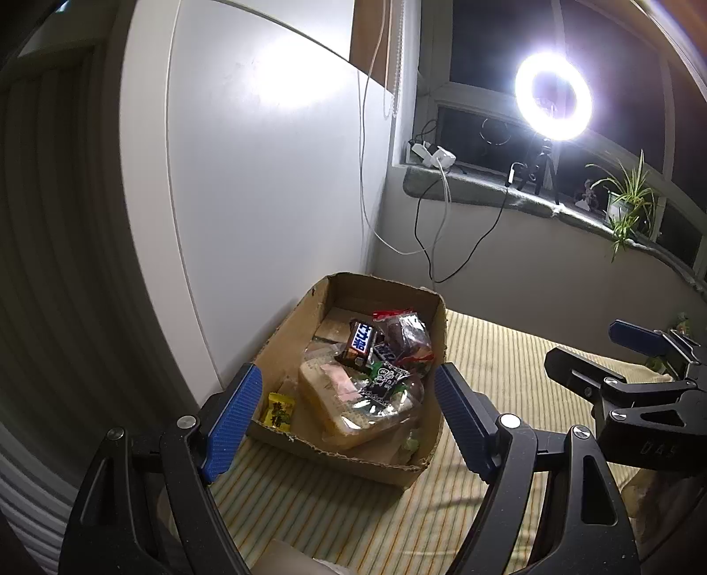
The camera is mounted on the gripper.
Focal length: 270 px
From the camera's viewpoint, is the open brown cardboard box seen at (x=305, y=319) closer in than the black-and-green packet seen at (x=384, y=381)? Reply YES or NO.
NO.

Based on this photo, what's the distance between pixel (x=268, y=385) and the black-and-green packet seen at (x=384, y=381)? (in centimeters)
11.5 cm.

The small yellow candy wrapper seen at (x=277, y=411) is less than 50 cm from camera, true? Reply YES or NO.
YES.

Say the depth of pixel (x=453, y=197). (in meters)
0.625 m.

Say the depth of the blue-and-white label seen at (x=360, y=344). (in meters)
0.271 m.

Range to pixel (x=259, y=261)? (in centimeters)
27.8 cm.

